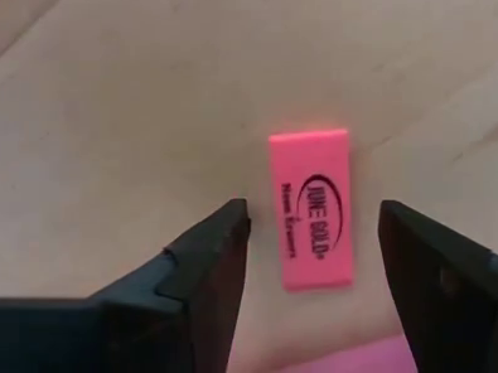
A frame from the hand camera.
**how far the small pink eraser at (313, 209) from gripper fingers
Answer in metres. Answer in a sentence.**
Distance from the claw tips to the small pink eraser at (313, 209) is estimated at 0.004 m.

